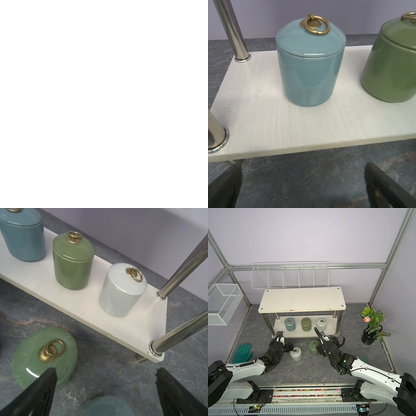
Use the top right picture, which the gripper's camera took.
Prompt: Along the tool's pointing axis, how far past the tip is the pale blue canister located at (310, 66)?
Response: ~6.0 centimetres.

Prompt: Where is the pale blue canister located at (310, 66) vertically relative to where my hand is pointing, in the wrist camera image?
Response: Up by 5.9 centimetres.

Prompt: How far to the side of the end effector does the pale blue canister located at (310, 66) lie?
Response: Right by 1.0 centimetres.

